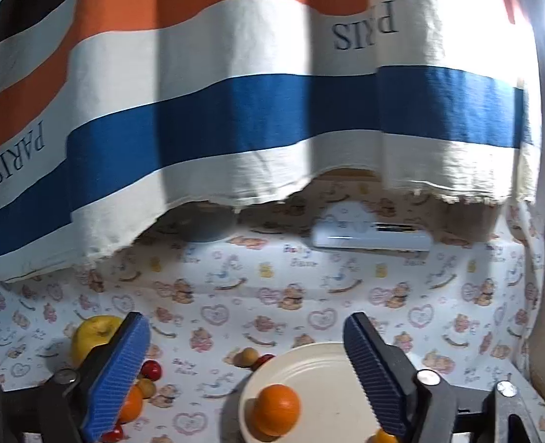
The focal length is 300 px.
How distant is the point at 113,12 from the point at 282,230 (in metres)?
0.306

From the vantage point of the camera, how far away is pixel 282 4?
0.720ft

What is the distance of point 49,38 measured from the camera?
0.227m

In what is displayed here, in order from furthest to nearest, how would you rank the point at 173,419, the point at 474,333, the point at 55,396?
the point at 474,333 → the point at 173,419 → the point at 55,396

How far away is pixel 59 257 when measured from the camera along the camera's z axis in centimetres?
27.6

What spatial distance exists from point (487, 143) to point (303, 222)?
0.249m

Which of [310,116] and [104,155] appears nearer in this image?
[104,155]

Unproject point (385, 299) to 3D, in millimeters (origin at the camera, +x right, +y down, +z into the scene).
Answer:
(137, 92, 336)

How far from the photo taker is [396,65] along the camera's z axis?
0.748 feet

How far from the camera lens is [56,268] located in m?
0.279

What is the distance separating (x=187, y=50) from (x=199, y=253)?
0.218m

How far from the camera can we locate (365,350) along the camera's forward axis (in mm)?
89

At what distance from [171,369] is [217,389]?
67 mm

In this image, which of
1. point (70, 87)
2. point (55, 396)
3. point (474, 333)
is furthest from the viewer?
point (474, 333)

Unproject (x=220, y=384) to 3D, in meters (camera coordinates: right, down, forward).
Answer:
(-0.057, 0.187, 0.304)

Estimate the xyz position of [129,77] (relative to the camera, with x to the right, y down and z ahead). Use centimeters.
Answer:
(-12.2, -12.8, 22.0)

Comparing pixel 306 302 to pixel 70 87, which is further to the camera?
pixel 306 302

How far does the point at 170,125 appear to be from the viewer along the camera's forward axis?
0.264 metres

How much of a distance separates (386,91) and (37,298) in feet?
1.826

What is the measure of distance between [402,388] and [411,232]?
0.268 m

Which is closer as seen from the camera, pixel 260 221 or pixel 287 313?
pixel 287 313

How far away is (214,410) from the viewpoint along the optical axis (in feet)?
0.870

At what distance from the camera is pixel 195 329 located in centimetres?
36.2
